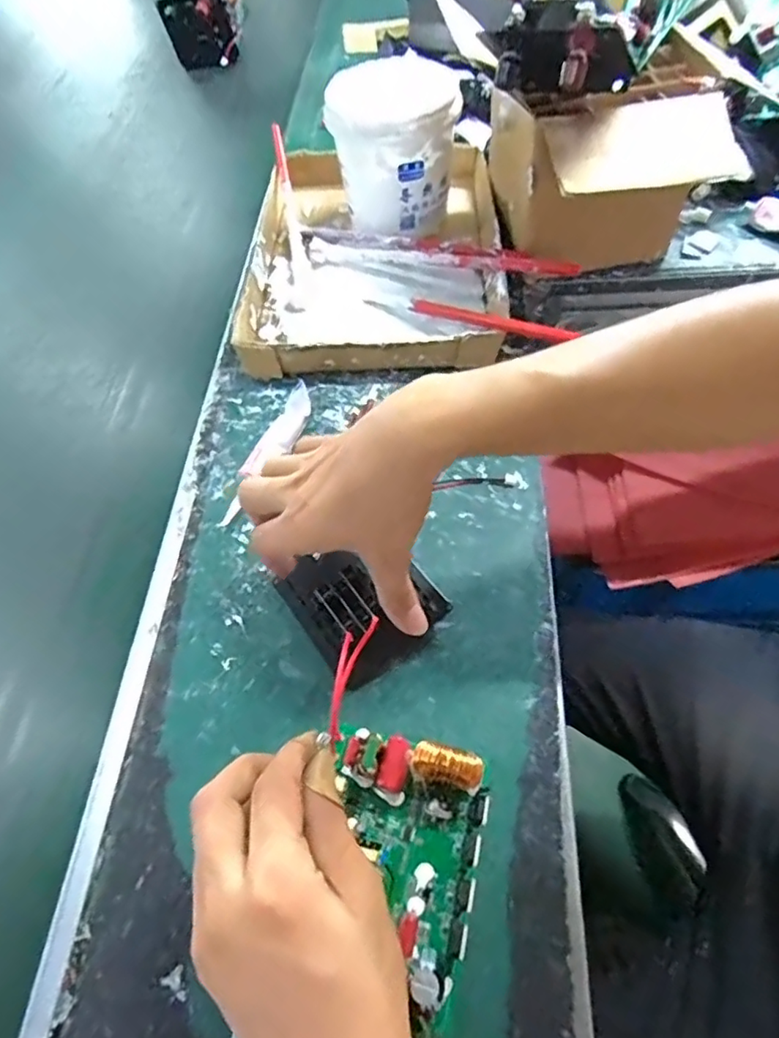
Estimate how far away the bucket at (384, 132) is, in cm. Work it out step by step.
Opposite edges: (409, 51), (408, 236)
Physical size ≈ 18.6 cm
Apparent size = √((409 - 408)² + (236 - 51)²) = 185 px
Focal length ≈ 580 px
Depth = focal length · physical size / apparent size = 580 · 18.6 / 185 = 58.3 cm
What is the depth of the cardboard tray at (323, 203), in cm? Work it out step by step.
Opposite edges: (237, 302), (508, 302)
Physical size ≈ 27.4 cm
Apparent size = 508 - 237 = 271 px
Depth = focal length · physical size / apparent size = 580 · 27.4 / 271 = 58.6 cm
